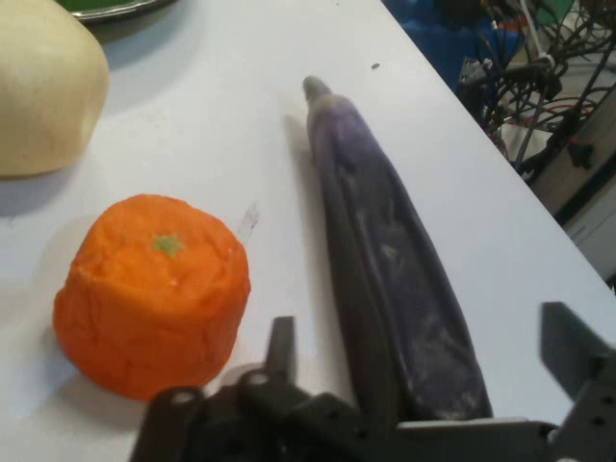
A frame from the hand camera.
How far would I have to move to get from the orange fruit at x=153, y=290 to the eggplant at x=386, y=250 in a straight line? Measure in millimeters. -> Close to 109 mm.
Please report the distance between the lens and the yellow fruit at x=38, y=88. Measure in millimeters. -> Somewhere near 202 mm.
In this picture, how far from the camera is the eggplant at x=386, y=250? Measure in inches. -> Roughly 9.7 in.
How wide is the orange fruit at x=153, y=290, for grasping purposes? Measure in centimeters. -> Probably around 5.8 cm.
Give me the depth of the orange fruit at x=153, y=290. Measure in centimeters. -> It's 17.0 cm away.
